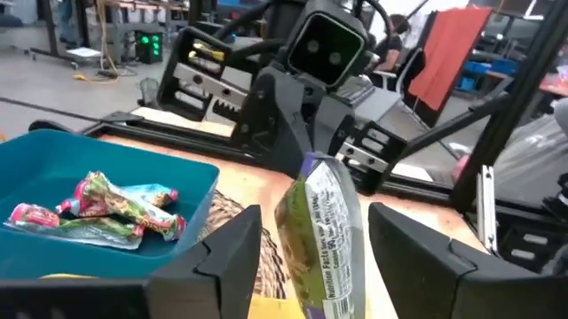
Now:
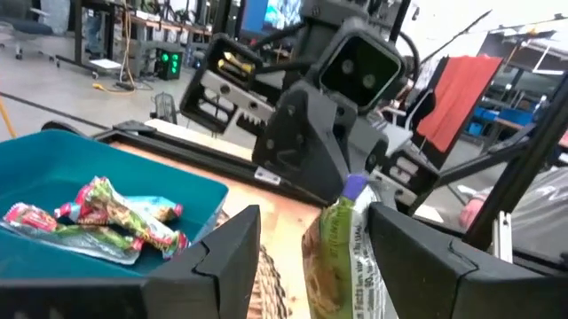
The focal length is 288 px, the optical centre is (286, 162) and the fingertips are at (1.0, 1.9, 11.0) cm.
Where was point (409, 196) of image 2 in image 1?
[381, 164]
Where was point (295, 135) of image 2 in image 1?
[267, 117]
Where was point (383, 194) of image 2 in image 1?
[340, 168]
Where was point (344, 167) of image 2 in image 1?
[308, 145]
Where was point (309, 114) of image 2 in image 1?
[277, 98]
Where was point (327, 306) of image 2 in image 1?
[301, 267]
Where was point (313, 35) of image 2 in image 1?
[281, 14]
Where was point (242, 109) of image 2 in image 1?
[217, 96]
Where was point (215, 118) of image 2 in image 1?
[192, 107]
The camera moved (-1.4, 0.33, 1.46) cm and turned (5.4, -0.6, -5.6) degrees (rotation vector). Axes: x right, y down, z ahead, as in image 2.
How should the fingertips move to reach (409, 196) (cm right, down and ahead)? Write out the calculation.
Match in image 1: (381, 164)
Lens distortion: small
Without the rotation = (381, 164) rotated by (-5.4, 0.6, 5.6) degrees = (383, 201)
Shift in x = 383 - 409 = -26 px
Pixels from centre = 383 - 286 = 97 px
Depth = (focal length * move right - pixels from centre * move ahead) / shift = (288 * (-1.4) - 97 * 1.46) / (-26) = (-403.2 - 141.62) / (-26) = -544.82 / (-26) = 21.0 cm
Right of the camera = (x - centre x) * depth / focal length = (409 - 286) * 21.0 / 288 = 9.0 cm
Down from the camera = (y - centre y) * depth / focal length = (196 - 162) * 21.0 / 288 = 2.5 cm
Offset = (right, down, depth) - fingertips = (9.0, 2.5, 21.0) - (1.0, 1.9, 11.0) = (8.0, 0.6, 10.0) cm
Would closing now pinch that exact spot? no
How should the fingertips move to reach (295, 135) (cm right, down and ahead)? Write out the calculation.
Match in image 1: (267, 117)
Lens distortion: small
Without the rotation = (267, 117) rotated by (-5.4, 0.6, 5.6) degrees = (273, 143)
Shift in x = 273 - 295 = -22 px
Pixels from centre = 273 - 286 = -13 px
Depth = (focal length * move right - pixels from centre * move ahead) / shift = (288 * (-1.4) - (-13) * 1.46) / (-22) = (-403.2 - (-18.98)) / (-22) = -384.22 / (-22) = 17.5 cm
Right of the camera = (x - centre x) * depth / focal length = (295 - 286) * 17.5 / 288 = 0.5 cm
Down from the camera = (y - centre y) * depth / focal length = (135 - 162) * 17.5 / 288 = -1.6 cm
Offset = (right, down, depth) - fingertips = (0.5, -1.6, 17.5) - (1.0, 1.9, 11.0) = (-0.5, -3.5, 6.5) cm
Would closing now pinch that exact spot? no
